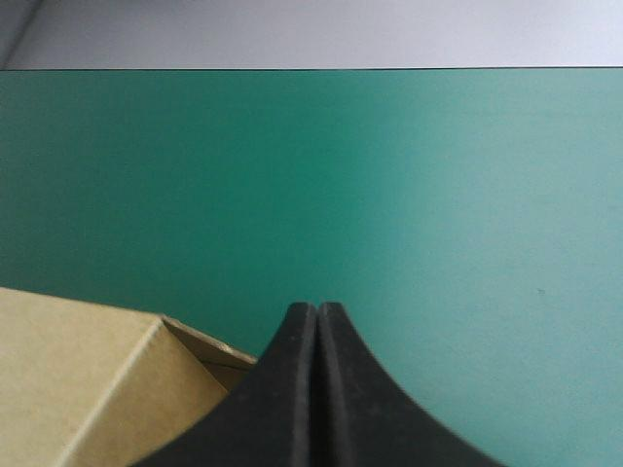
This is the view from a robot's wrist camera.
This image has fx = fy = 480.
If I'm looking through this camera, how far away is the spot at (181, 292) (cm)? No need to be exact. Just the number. 46
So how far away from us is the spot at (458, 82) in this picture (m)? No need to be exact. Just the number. 0.46
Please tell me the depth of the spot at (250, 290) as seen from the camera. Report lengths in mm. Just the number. 438
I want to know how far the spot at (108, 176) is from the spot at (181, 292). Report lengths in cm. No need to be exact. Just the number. 20
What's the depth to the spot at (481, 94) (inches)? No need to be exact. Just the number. 18
